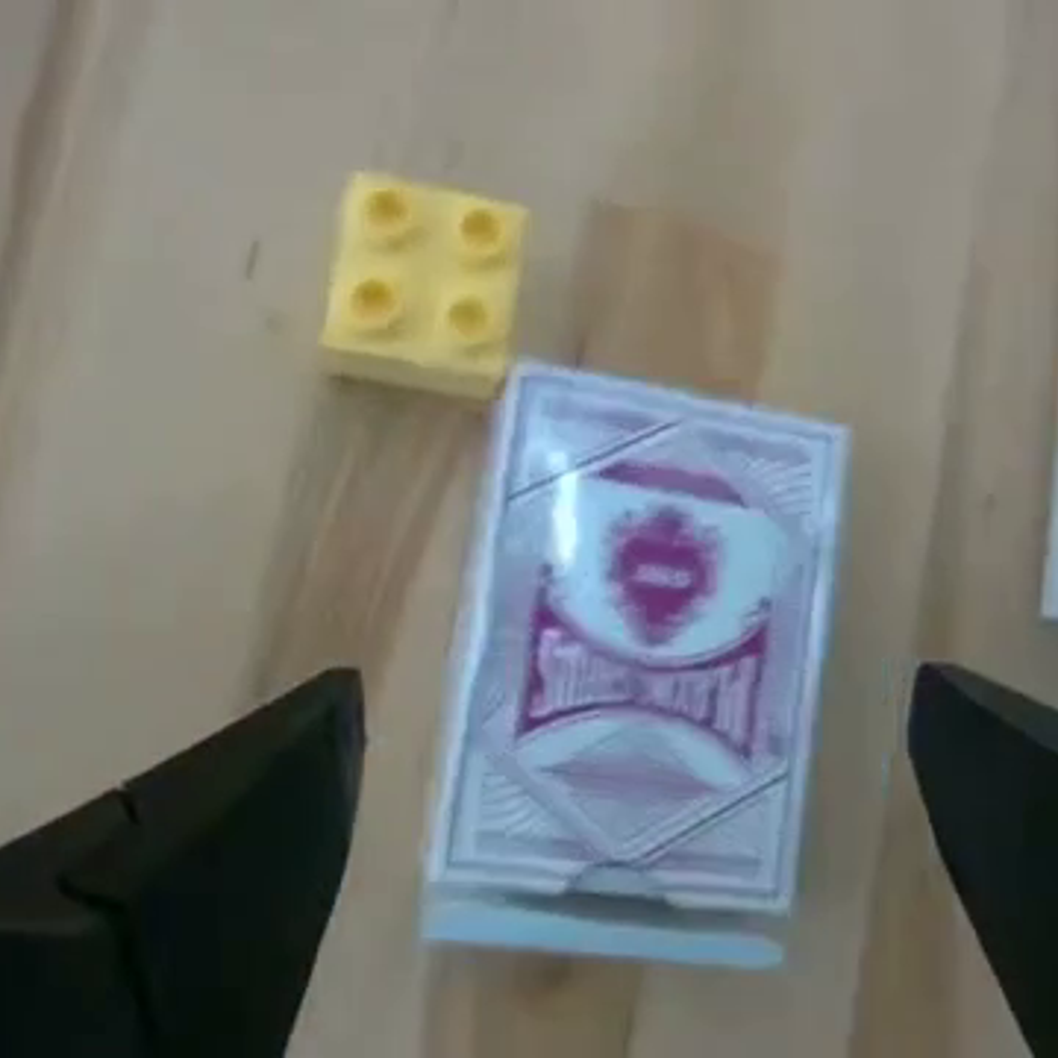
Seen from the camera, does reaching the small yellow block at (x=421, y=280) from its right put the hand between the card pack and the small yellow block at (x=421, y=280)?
Yes
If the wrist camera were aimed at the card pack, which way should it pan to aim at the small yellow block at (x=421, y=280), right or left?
Left
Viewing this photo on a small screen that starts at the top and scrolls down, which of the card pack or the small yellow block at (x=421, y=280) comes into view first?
The small yellow block
